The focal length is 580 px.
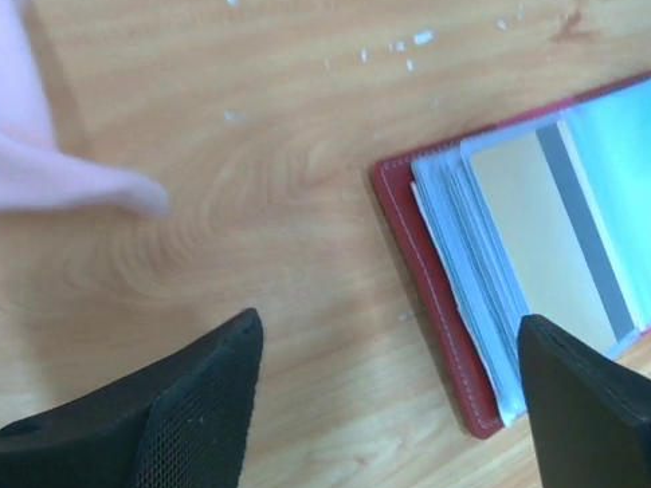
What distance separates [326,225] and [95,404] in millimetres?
111

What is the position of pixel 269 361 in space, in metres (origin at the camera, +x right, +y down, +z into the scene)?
(-0.017, 0.036, 0.182)

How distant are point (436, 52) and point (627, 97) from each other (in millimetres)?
88

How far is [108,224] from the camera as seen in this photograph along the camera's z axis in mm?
173

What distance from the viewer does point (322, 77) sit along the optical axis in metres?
0.200

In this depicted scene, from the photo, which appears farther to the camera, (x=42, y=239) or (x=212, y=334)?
(x=42, y=239)

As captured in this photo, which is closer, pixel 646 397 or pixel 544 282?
pixel 646 397

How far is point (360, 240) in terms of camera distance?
197 mm

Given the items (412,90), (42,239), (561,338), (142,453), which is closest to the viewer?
(142,453)

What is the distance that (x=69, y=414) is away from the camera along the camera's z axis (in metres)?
0.089

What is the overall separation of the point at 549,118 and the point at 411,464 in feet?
0.441

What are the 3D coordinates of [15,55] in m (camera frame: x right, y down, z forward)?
(-0.067, -0.041, 0.134)

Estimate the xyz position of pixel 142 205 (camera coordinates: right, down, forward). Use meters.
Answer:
(-0.049, -0.010, 0.164)

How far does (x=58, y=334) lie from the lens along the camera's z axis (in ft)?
0.543

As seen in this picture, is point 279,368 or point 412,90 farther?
point 412,90

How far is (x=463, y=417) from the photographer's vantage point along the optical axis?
19.8 centimetres

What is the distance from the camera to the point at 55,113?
0.567ft

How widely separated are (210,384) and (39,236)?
3.38 inches

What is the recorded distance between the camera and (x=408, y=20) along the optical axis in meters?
0.214

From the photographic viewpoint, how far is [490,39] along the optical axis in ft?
0.740

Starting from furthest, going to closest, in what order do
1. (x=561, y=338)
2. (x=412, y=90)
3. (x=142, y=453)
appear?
1. (x=412, y=90)
2. (x=561, y=338)
3. (x=142, y=453)

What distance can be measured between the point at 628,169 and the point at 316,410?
0.158 m

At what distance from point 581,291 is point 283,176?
113mm
